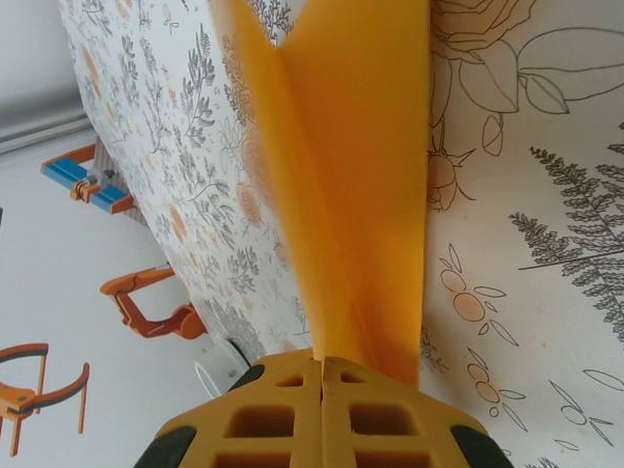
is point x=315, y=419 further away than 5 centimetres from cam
yep
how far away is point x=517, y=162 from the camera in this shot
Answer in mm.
97 millimetres
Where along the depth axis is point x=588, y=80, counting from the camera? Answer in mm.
78 millimetres
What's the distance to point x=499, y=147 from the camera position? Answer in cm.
9.9 centimetres
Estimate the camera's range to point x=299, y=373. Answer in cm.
8.4 centimetres
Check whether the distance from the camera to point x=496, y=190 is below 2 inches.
nope
